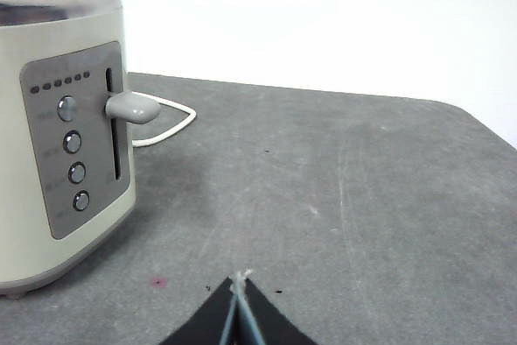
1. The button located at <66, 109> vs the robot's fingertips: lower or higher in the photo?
Higher.
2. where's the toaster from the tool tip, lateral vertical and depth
Left 10.6 cm, up 4.6 cm and forward 10.4 cm.
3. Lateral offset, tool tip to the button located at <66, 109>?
Left 10.1 cm.
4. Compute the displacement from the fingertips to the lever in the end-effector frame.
Left 6.9 cm, up 4.2 cm and forward 14.1 cm.
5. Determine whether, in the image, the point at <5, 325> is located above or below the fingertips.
Below.
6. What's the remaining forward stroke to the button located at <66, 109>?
11.7 cm.
